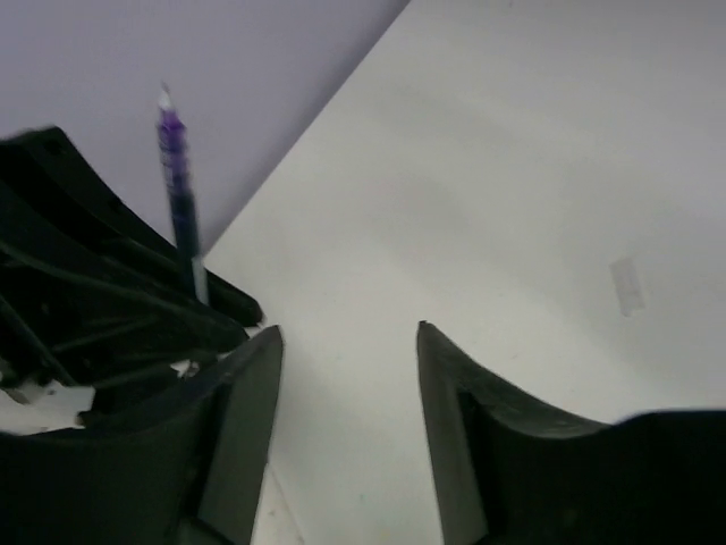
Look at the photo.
> lateral offset of the blue pen from the gripper fingers? I need it in centimetres. Return JSON. Count right as positive.
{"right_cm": -5.7}
> Still short of the blue pen after the jaws advance 10 centimeters straight ahead? Return JSON.
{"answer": false}
